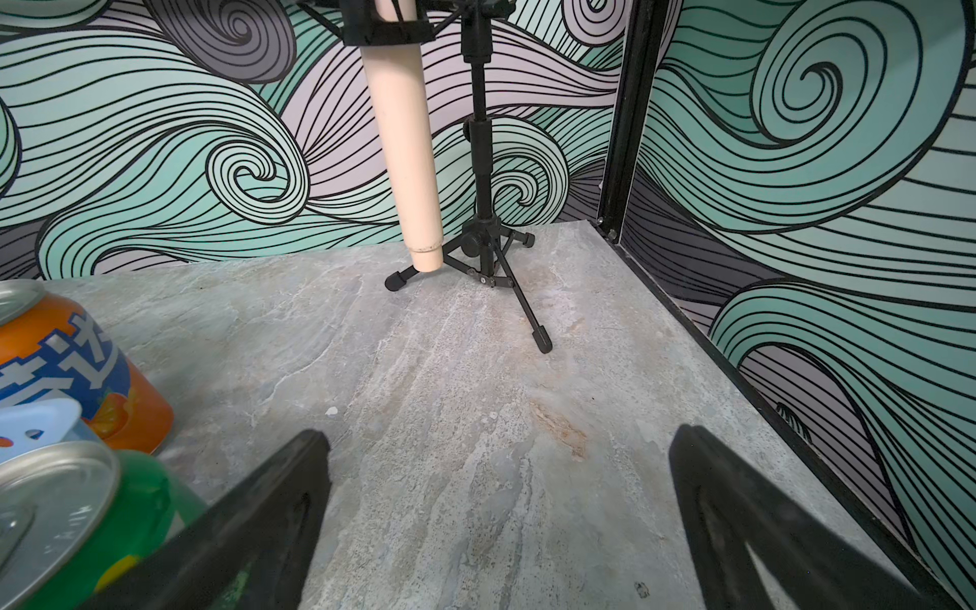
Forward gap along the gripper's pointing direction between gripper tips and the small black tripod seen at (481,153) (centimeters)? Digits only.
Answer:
26.2
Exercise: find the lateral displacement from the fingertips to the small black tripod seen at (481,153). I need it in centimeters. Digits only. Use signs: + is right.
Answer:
-1.3
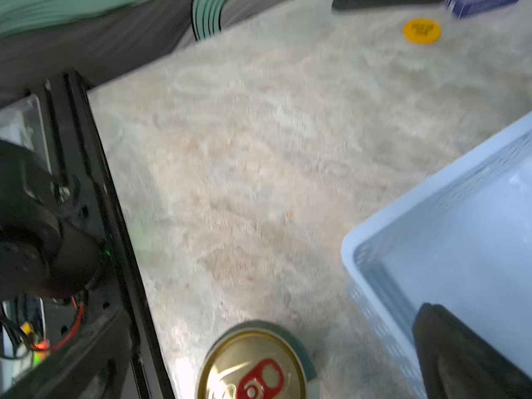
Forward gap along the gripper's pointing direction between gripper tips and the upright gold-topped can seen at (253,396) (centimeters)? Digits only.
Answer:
4.2
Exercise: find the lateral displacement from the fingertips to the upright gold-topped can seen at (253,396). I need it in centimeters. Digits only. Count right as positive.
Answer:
-0.9
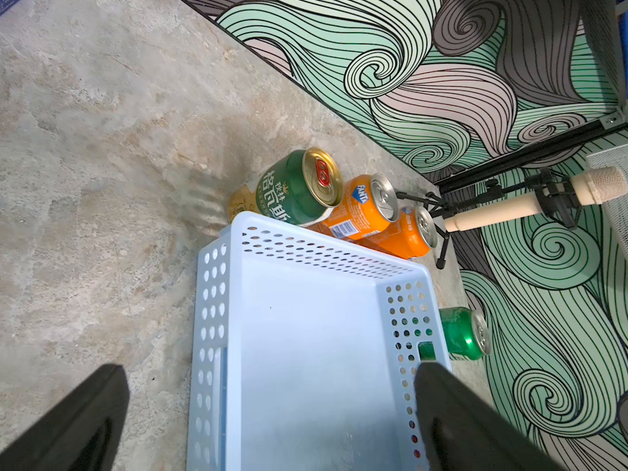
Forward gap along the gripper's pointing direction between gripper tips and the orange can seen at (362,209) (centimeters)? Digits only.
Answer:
22.6
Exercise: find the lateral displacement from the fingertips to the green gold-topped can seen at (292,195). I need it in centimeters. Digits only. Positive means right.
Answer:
+2.0
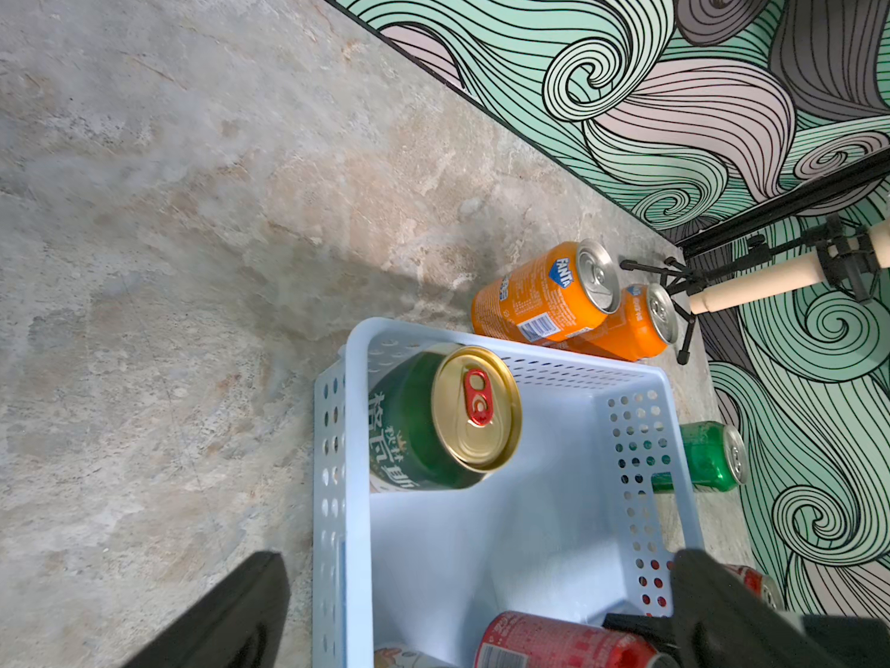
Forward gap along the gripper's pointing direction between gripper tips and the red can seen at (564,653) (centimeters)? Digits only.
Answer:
6.3
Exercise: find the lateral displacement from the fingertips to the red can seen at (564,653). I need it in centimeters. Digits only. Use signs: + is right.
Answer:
+4.8
